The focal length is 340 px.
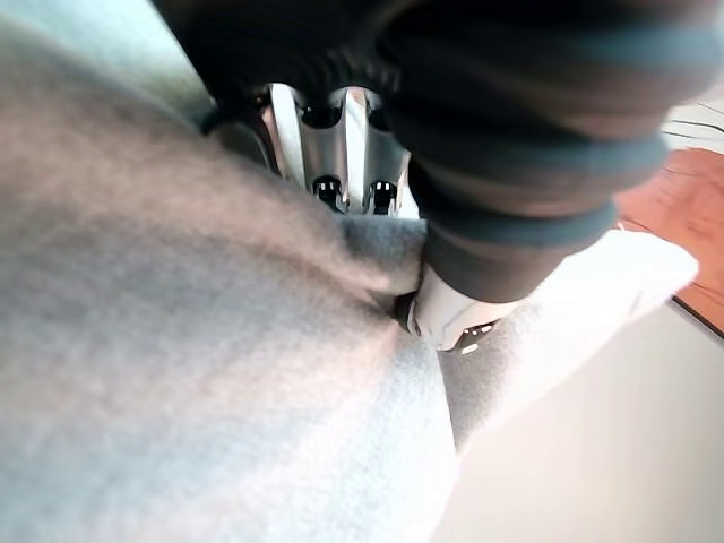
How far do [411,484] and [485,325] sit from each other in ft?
0.212

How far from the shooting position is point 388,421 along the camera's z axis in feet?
0.402

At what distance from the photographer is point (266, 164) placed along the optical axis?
0.321 feet

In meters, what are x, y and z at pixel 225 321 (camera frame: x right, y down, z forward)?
(-0.038, 0.011, 0.090)

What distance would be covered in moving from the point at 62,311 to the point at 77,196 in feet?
0.085

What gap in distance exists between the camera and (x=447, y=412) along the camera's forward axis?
13.7 centimetres

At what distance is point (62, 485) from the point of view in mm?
67

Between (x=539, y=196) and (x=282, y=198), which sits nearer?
(x=539, y=196)

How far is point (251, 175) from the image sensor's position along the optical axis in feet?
0.300

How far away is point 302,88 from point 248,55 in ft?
0.043

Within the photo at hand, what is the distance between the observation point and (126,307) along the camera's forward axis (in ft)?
0.256

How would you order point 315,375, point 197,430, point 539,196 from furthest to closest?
point 315,375, point 197,430, point 539,196

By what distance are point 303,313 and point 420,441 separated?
0.224ft

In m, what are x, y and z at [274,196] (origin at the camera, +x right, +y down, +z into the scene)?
(-0.026, -0.023, 0.094)

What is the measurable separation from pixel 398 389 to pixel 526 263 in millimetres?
72

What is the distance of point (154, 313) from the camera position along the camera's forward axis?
8.1 cm

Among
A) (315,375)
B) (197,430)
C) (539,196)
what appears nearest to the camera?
(539,196)

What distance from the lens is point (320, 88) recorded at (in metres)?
0.076

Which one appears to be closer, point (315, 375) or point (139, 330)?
point (139, 330)

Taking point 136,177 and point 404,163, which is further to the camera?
point 404,163

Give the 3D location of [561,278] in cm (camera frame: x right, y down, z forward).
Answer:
(11.2, -0.1, 19.9)

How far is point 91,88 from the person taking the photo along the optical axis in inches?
3.17

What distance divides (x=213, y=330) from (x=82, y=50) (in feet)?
0.259
